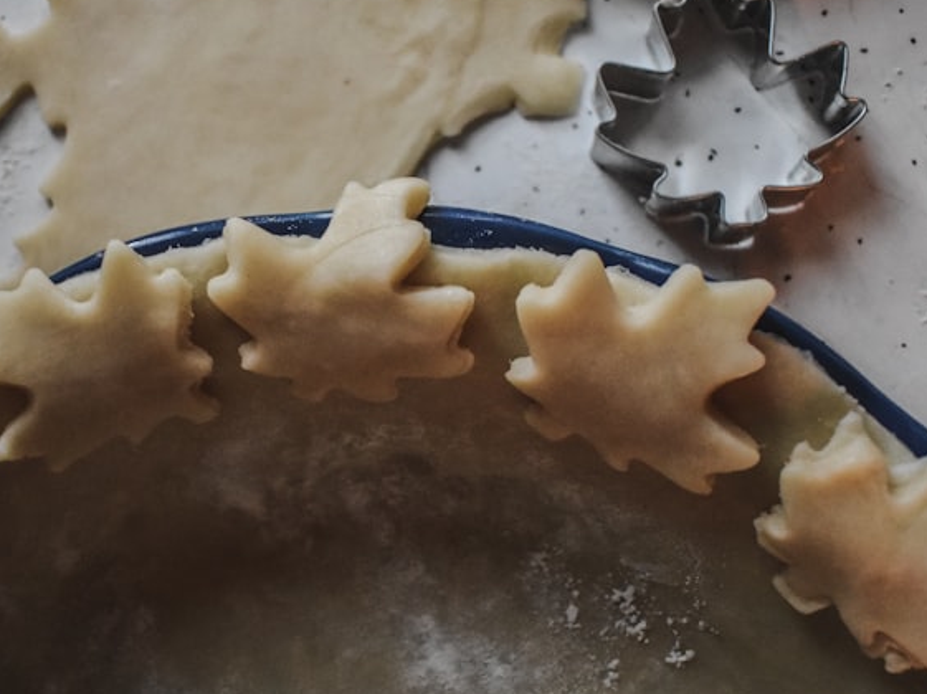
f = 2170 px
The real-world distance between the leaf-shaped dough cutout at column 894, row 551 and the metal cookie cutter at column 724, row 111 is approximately 4.0 inches.
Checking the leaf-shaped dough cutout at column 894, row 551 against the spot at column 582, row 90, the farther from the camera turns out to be the spot at column 582, row 90.
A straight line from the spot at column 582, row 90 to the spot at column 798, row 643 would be 4.2 inches long.
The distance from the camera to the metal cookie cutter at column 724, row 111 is 15.4 inches.
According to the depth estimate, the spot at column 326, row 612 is 15.0 inches from the camera.
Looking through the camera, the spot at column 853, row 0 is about 15.6 inches away.
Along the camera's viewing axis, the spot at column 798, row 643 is 13.8 inches out.
